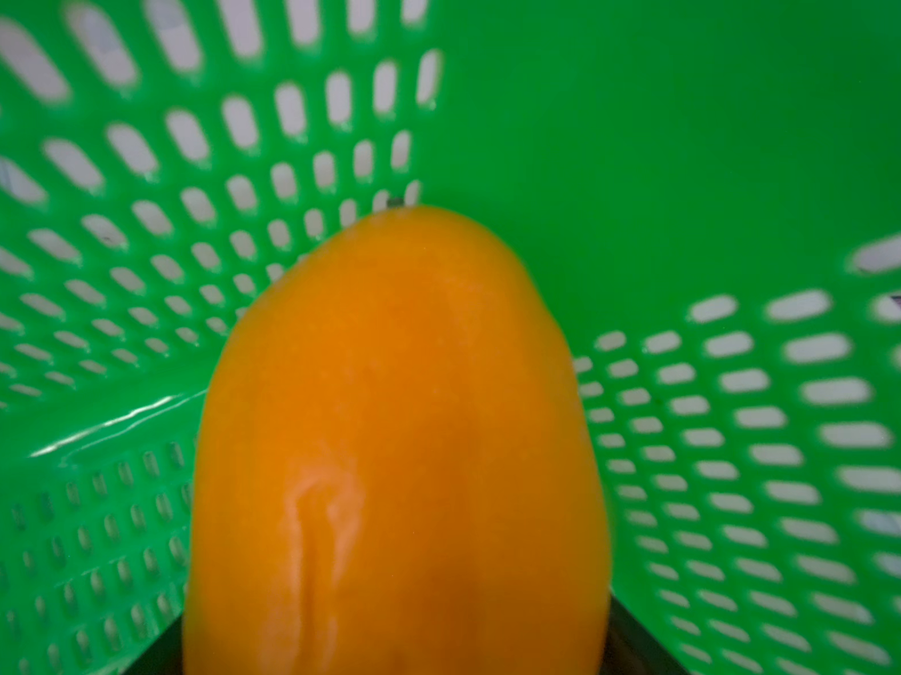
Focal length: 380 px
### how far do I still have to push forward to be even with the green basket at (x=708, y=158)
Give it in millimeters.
8

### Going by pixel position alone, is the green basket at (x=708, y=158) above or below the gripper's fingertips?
above

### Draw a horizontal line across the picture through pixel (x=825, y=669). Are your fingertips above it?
yes

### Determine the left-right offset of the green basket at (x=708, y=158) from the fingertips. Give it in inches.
2.0 to the right

